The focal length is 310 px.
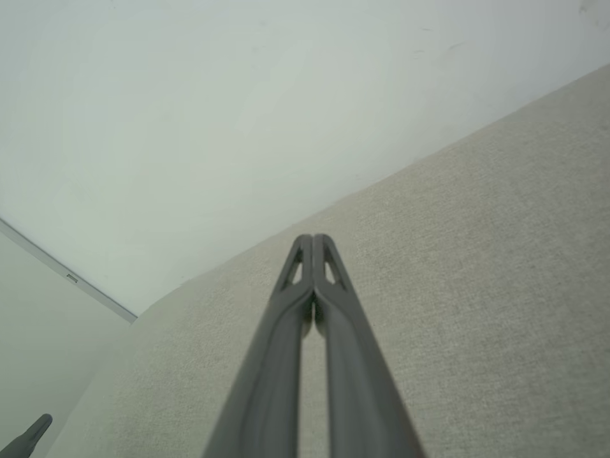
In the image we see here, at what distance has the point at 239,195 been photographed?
76.3cm

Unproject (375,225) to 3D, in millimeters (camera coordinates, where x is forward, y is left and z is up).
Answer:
(378, -86, 5)

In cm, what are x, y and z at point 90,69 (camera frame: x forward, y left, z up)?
(63.5, 44.9, 33.3)

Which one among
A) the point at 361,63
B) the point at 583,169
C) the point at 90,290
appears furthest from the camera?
the point at 90,290

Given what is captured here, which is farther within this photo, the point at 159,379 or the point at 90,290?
the point at 90,290

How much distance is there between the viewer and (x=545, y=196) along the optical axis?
9.94 inches

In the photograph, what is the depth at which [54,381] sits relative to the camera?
3.252 ft

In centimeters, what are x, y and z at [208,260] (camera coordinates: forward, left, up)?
(91.6, 28.3, -9.2)

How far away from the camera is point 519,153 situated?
316 mm

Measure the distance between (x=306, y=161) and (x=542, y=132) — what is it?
444mm

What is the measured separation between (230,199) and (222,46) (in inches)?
13.29

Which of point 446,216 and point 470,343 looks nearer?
point 470,343

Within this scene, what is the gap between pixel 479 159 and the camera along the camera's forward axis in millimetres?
352

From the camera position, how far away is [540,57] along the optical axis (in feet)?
1.648

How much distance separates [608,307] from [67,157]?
101.3 centimetres

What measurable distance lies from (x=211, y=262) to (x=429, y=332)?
782mm

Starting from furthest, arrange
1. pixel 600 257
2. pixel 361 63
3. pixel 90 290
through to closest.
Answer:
pixel 90 290 → pixel 361 63 → pixel 600 257

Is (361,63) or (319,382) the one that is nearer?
(319,382)

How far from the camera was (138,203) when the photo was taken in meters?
0.829

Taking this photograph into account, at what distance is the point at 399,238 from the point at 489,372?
0.161 metres

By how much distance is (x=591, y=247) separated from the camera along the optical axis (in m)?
0.201

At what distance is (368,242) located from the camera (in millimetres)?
362

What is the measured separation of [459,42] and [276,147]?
39.0 cm
